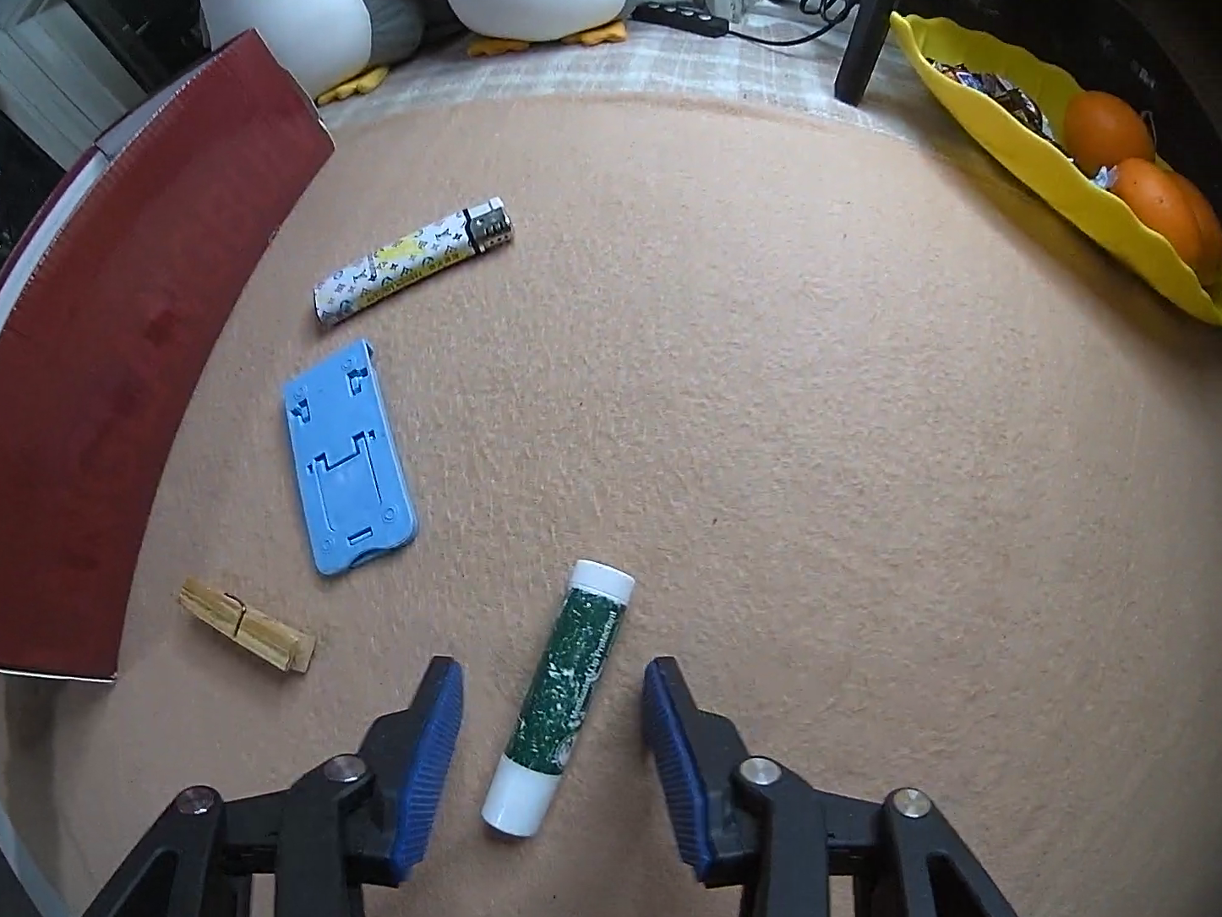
Would you say the green-and-white tube near 537,755 is wider than 3.2 centimetres? Return a boolean.

false

In this picture, how far from the camera is the green-and-white tube near 537,755, in centimeters? A rough figure will do. Don't use digits.

eleven centimetres

